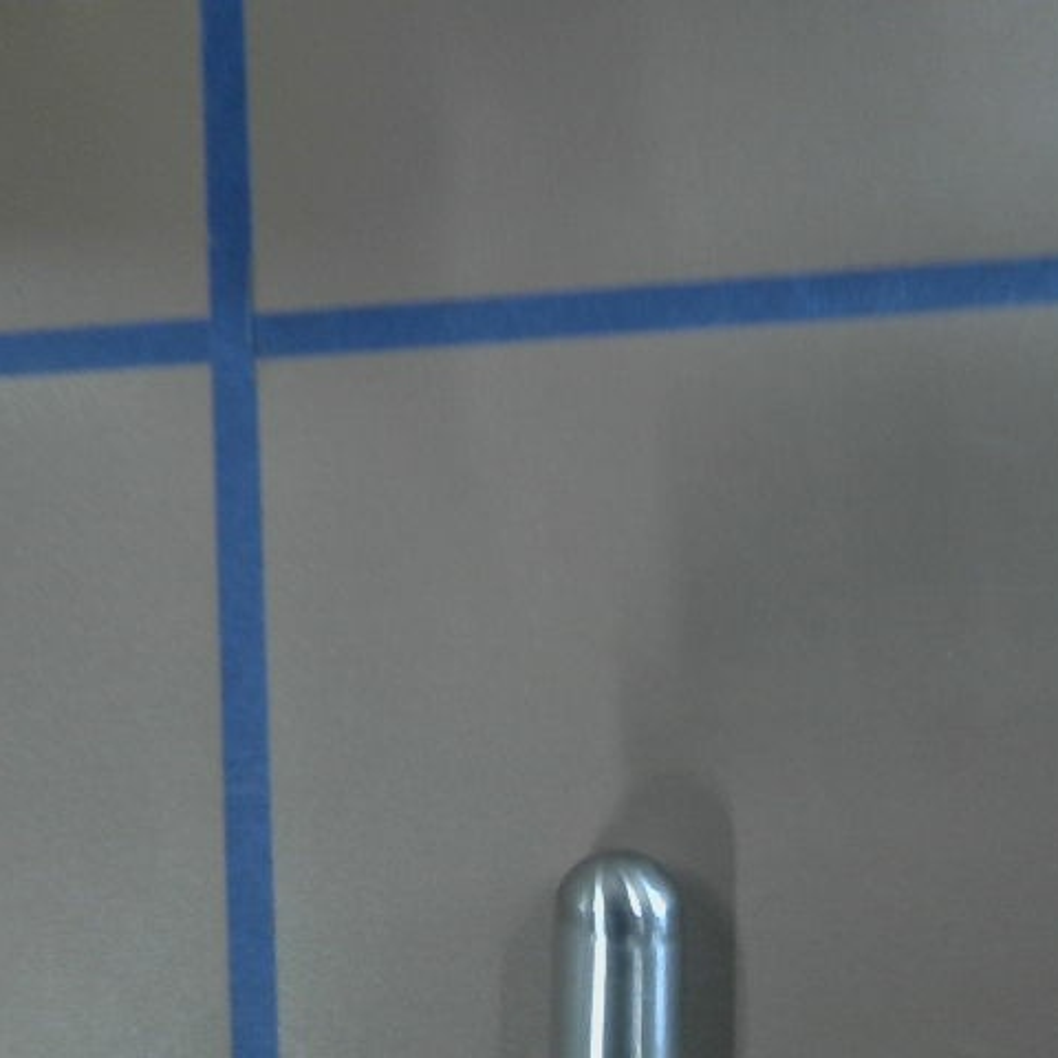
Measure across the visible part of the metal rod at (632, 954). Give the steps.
Actual size ~ 2.4 cm
Edges: (556, 954), (679, 954)
Size in pixels = 679 - 556 = 123 px
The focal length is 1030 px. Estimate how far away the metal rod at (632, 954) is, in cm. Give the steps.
Distance = focal length * actual size / size in pixels = 1030 * 2.4 / 123 = 20.1 cm
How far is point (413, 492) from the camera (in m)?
0.212
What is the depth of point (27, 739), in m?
0.216
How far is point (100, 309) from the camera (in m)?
0.220
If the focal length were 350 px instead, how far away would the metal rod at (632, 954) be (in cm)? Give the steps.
Distance = focal length * actual size / size in pixels = 350 * 2.4 / 123 = 6.8 cm
